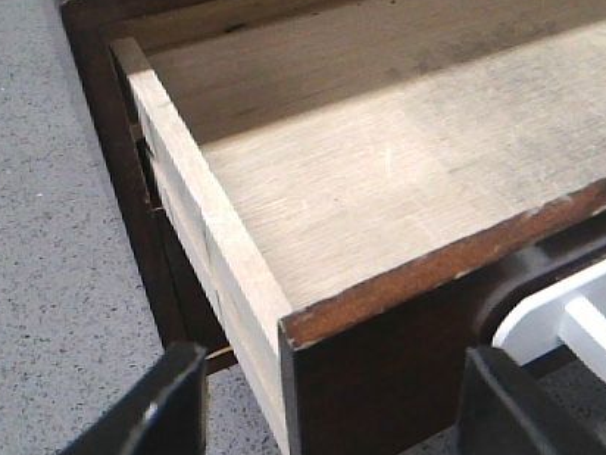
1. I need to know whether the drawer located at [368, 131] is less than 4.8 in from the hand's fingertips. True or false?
False.
